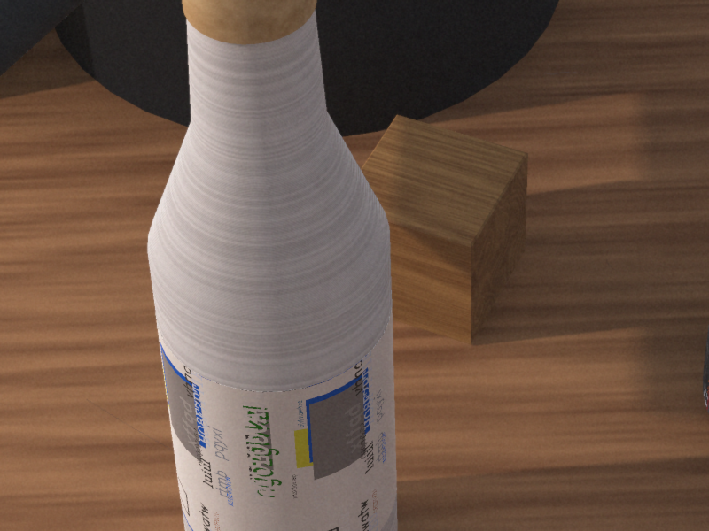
Q: Is it the block at (448, 223) or the spot at pixel (317, 524) that's closer to the camera?
[1] the spot at pixel (317, 524)
[2] the block at (448, 223)
A: 1
Q: Could you check which is nearer to the camera, the spot at pixel (6, 211) or the spot at pixel (326, 153)?
[1] the spot at pixel (6, 211)
[2] the spot at pixel (326, 153)
A: 2
Q: What is the distance between the camera and the spot at pixel (493, 76)?
[1] 161.8 centimeters
[2] 81.2 centimeters
A: 2
Q: I'd like the distance from the camera to the spot at pixel (599, 118).
[1] 80.0 centimeters
[2] 44.1 centimeters
A: 1
Q: Work out how far the spot at pixel (348, 205) is from the camera's viewpoint.
[1] 25.5 centimeters
[2] 11.8 centimeters
[3] 5.5 centimeters
[4] 54.9 centimeters
A: 4
Q: What's the depth of the spot at pixel (334, 340) in this frame?
[1] 56.0 centimeters
[2] 101.8 centimeters
A: 1
